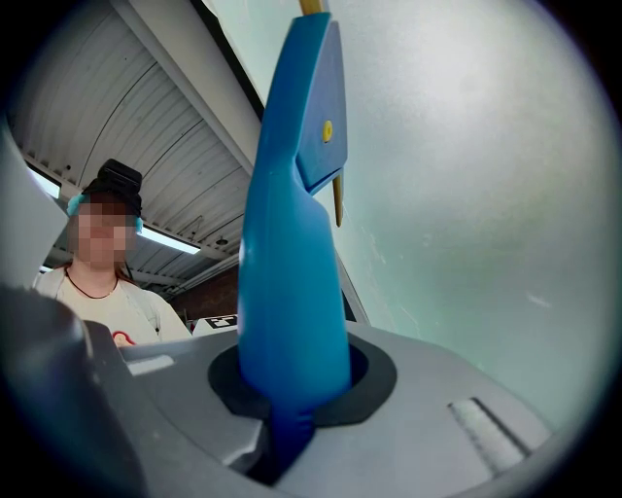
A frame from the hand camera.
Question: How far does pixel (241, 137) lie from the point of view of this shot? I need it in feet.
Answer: approximately 3.6 feet

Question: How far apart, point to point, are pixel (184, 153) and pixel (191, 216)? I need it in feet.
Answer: approximately 3.5 feet

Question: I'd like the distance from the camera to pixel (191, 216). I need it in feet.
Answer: approximately 6.2 feet

